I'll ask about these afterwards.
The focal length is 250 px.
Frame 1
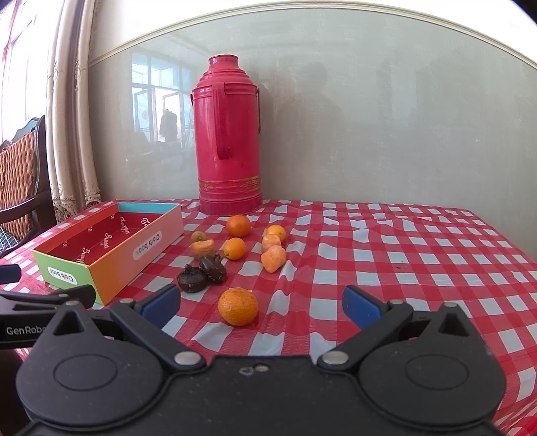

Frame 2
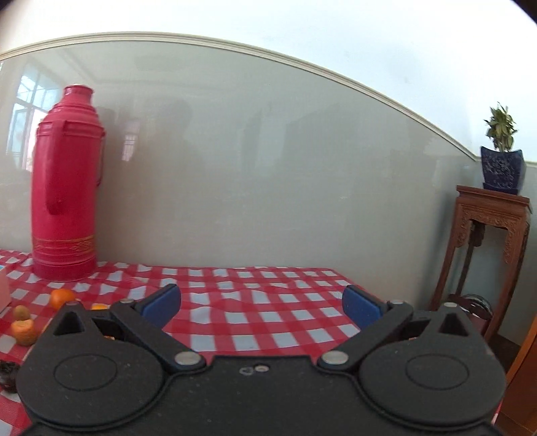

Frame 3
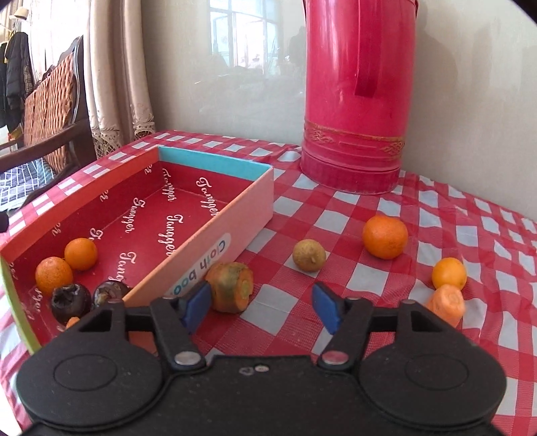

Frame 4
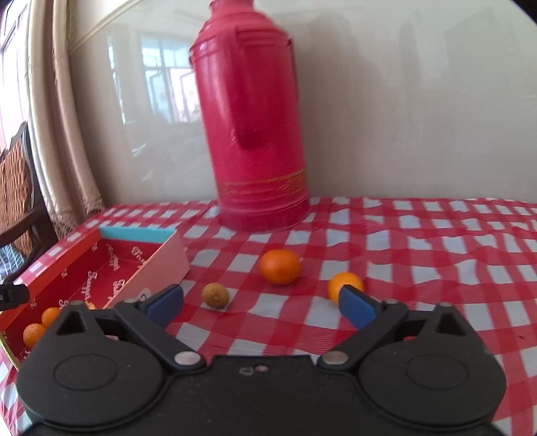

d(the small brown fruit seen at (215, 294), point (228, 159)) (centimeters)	18.3
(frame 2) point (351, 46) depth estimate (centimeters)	59.4
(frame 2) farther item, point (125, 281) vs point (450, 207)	point (450, 207)
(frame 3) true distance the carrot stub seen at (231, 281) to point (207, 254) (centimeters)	2.5
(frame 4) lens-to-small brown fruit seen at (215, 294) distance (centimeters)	22.9
